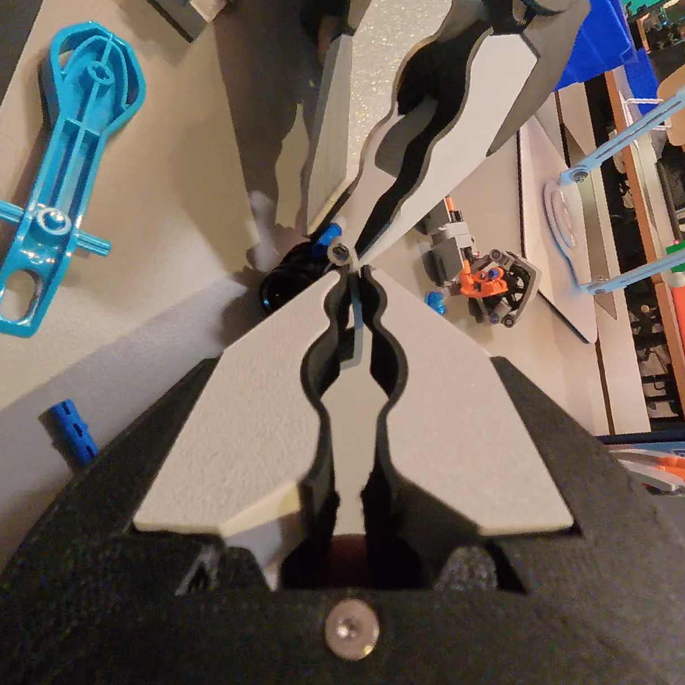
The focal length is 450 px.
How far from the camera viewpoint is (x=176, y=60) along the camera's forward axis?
164 mm

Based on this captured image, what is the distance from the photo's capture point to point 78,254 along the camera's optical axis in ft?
0.42

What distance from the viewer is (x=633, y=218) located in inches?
67.77

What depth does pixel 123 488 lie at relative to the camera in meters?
0.07

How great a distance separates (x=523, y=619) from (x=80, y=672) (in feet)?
0.15

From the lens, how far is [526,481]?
7.1 centimetres

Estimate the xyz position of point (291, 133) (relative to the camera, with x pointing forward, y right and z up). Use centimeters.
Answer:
(20.0, -2.2, 9.5)

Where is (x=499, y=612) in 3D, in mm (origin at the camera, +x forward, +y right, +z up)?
(52, 18, -30)

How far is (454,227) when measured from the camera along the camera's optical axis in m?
0.27

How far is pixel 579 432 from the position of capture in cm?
7.8

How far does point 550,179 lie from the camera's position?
443 millimetres

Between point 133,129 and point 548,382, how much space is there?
0.33 m

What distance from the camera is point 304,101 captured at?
211 mm

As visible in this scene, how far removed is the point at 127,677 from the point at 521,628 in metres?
0.04

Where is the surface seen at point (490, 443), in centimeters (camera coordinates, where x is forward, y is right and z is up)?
(7.6, 2.5, -1.6)
